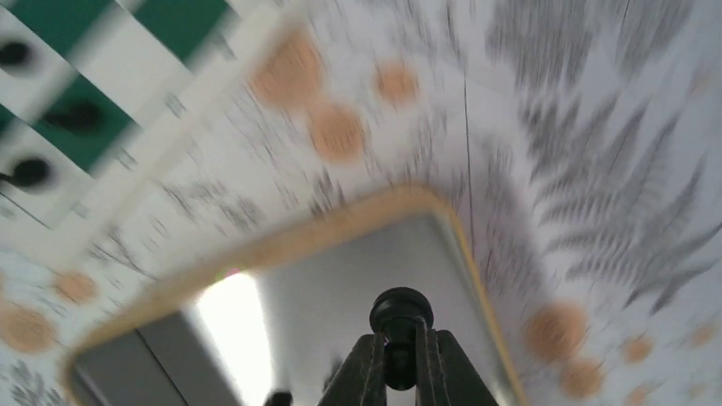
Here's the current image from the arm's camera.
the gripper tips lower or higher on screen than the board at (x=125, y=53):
lower
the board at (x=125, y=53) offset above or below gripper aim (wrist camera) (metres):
up 0.058
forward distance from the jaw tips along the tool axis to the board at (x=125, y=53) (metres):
0.126
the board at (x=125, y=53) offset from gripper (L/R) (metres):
left 0.134
